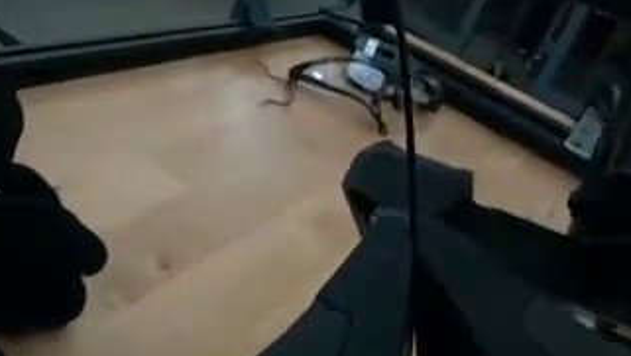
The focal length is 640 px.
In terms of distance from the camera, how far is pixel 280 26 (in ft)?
2.01

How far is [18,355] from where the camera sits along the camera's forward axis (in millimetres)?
245

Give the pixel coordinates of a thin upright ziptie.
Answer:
[409,150]

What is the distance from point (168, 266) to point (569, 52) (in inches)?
103.92

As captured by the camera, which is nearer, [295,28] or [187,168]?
[187,168]

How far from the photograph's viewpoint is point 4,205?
0.22 metres

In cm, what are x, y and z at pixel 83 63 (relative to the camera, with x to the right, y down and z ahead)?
(-15.4, -7.6, 42.9)

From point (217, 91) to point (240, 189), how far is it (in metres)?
0.13

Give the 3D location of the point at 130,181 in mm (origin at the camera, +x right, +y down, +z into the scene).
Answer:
(-100, 2, 355)

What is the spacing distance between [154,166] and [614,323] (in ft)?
0.89

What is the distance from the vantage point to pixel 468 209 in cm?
17.8

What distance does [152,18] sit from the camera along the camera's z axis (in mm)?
2720

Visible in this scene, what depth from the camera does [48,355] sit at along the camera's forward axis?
0.25 m

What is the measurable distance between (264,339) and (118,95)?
216mm

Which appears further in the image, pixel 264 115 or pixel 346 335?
pixel 264 115

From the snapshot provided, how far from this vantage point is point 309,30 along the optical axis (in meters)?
0.66

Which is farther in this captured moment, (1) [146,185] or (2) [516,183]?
(2) [516,183]

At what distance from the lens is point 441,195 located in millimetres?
177
